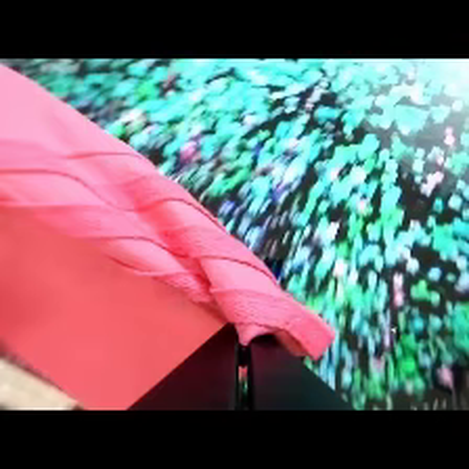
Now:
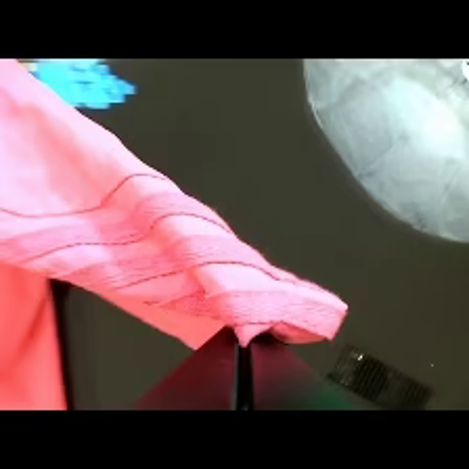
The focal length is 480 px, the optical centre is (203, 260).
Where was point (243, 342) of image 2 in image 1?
moved
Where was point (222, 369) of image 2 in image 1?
on the gripper
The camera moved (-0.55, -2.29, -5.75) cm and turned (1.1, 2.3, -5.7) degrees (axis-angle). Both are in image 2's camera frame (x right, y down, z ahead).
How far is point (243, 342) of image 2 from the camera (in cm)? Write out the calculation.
Same point in image 1: it moved, so can't triangulate
Depth ≈ 14.7 cm
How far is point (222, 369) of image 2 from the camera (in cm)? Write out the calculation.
Same point in image 1: it moves with the camera, so can't triangulate
Depth ≈ 12.2 cm
